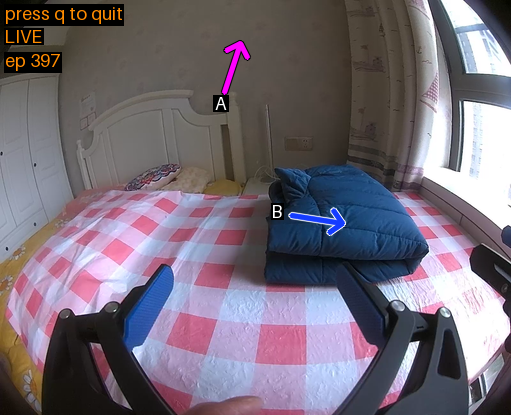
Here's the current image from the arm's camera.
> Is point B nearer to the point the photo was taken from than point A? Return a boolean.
true
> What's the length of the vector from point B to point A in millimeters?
approximately 1253 mm
